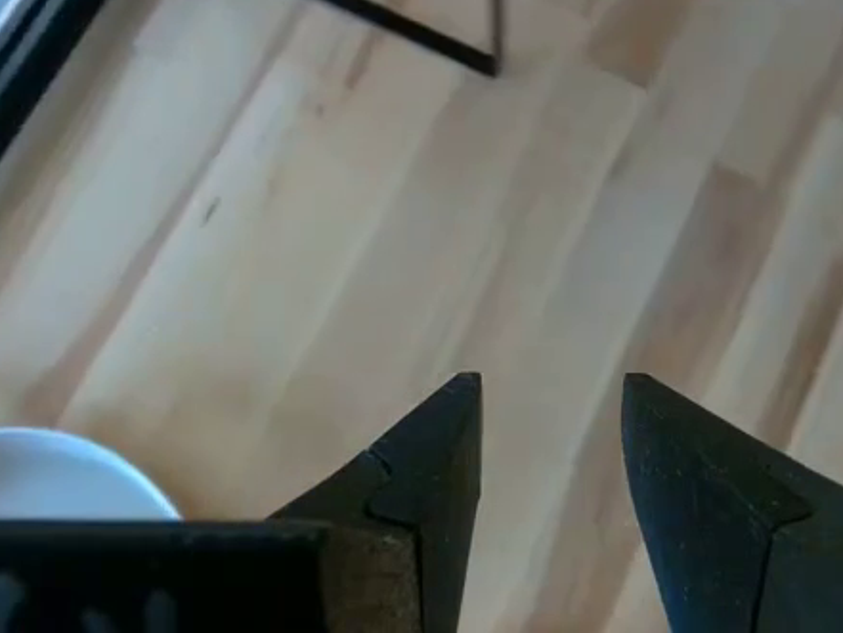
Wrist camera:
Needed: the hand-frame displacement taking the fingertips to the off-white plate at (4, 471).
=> 238mm left, then 116mm down, then 137mm forward.
